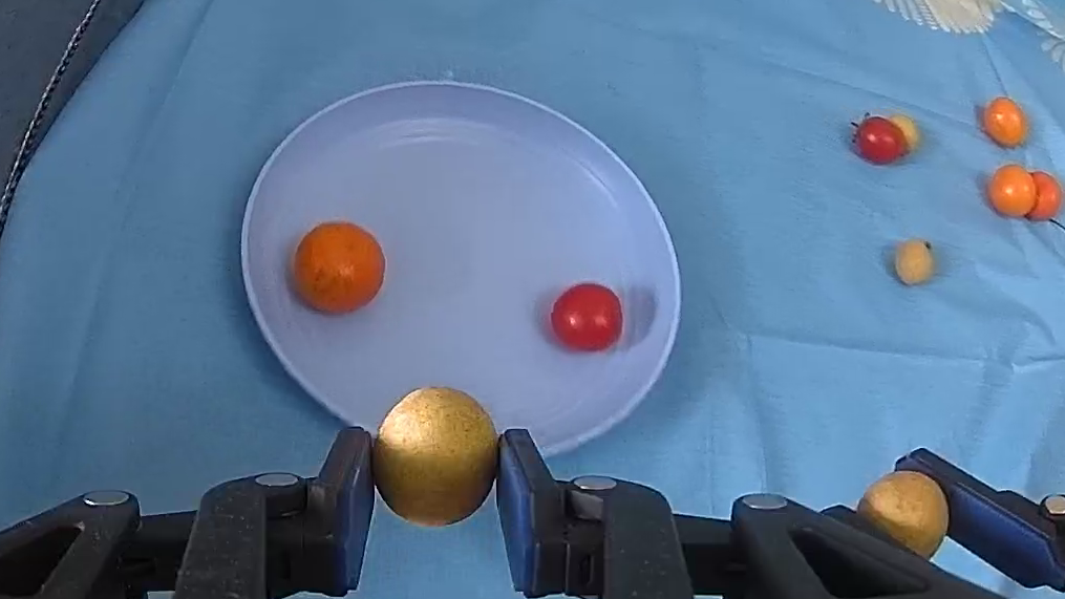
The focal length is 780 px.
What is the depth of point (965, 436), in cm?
34.3
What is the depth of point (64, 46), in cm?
33.1
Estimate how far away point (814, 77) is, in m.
0.472
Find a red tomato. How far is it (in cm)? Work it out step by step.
Pixel: (588, 317)
Opposite edges: (549, 317), (624, 317)
Size in the image = 624 − 549 = 75 px
True size ≈ 3.3 cm
Distance = focal length × true size / size in the image = 780 × 3.3 / 75 = 34.3 cm
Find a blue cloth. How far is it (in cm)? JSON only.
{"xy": [775, 354], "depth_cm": 35.4}
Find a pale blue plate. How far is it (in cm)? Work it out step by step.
Pixel: (461, 177)
Opposite edges: (241, 232), (681, 292)
Size in the image = √((681 − 241)² + (292 − 232)²) = 444 px
True size ≈ 19.2 cm
Distance = focal length × true size / size in the image = 780 × 19.2 / 444 = 33.7 cm
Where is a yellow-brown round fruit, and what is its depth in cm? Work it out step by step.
Pixel: (434, 470)
Opposite edges: (435, 387), (435, 527)
Size in the image = 527 − 387 = 140 px
True size ≈ 2.5 cm
Distance = focal length × true size / size in the image = 780 × 2.5 / 140 = 13.9 cm
